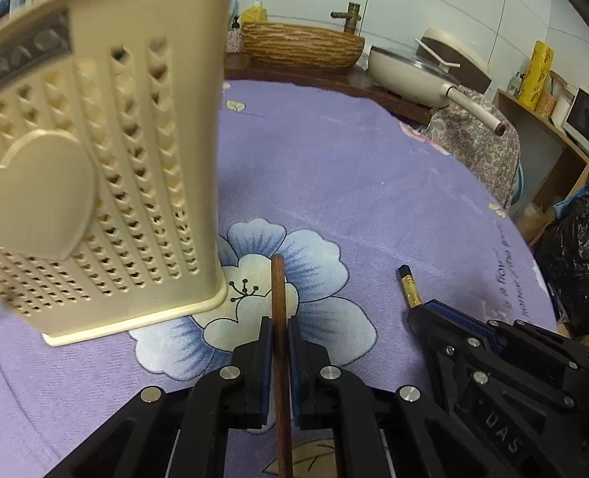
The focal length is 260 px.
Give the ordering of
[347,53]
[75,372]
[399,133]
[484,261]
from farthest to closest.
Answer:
1. [347,53]
2. [399,133]
3. [484,261]
4. [75,372]

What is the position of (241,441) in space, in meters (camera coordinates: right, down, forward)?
(-0.024, 0.097, 0.093)

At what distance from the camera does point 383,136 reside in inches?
13.10

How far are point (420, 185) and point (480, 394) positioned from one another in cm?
24.1

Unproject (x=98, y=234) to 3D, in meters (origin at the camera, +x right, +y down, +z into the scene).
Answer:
(-0.067, -0.003, 0.070)

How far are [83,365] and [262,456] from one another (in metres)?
0.112

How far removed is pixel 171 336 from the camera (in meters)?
0.123

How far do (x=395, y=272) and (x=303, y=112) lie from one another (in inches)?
11.24

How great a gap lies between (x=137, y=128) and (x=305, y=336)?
0.128 metres

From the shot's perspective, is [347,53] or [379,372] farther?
[347,53]

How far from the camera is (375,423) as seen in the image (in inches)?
2.10

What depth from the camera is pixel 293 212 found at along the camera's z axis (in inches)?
7.96

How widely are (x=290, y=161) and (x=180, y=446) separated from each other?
24.8 cm

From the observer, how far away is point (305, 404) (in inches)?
2.57

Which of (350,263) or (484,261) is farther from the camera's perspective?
(484,261)

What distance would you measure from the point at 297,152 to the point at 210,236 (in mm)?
192

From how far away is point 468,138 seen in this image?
22.67 inches

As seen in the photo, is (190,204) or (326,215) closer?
(190,204)

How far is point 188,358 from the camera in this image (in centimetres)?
11.7

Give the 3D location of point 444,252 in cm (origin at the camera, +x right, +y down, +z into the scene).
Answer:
(13.0, 0.9, 19.5)

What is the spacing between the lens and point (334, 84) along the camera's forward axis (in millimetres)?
575

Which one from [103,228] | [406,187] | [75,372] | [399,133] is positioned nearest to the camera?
[103,228]

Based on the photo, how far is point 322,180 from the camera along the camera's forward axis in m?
0.236
